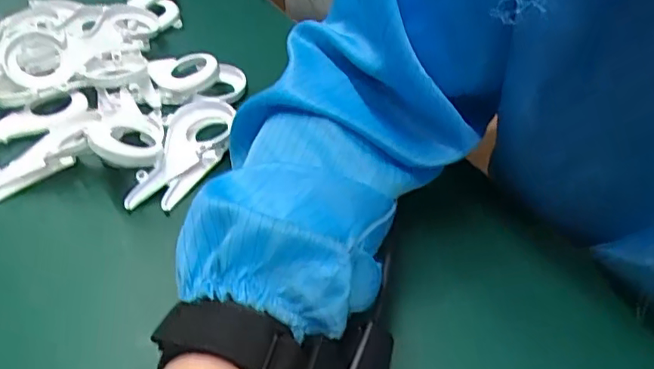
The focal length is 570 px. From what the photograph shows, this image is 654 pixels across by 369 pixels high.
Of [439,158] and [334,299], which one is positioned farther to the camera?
[439,158]

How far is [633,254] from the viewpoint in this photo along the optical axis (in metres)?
0.28

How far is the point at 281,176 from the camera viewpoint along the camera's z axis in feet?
0.90

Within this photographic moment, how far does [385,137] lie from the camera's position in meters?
0.30

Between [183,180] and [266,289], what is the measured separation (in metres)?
0.15

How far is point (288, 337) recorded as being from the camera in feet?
0.76

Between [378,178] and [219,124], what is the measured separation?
0.15m

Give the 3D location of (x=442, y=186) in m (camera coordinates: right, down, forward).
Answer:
(0.067, 0.001, 0.333)

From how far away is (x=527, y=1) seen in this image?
0.23 m

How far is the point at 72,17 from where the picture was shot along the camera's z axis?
471mm

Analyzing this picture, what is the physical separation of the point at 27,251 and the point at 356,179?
0.676 feet

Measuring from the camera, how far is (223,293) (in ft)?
0.77

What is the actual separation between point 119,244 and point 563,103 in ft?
0.85

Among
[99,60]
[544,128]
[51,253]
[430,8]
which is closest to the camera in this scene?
[430,8]

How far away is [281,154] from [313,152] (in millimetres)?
17

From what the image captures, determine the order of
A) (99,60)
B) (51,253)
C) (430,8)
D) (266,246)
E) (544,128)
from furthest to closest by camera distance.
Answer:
(99,60), (51,253), (544,128), (430,8), (266,246)

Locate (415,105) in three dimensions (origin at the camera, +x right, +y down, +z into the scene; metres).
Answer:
(0.046, -0.041, 0.296)

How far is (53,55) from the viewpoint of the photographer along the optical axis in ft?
1.34

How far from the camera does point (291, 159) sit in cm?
28.2

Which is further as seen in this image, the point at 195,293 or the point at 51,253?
the point at 51,253

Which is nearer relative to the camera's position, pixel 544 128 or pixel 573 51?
pixel 573 51

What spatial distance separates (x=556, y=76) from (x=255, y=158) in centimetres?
14.7

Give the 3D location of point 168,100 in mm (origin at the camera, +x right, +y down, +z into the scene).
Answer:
(-118, -63, 427)
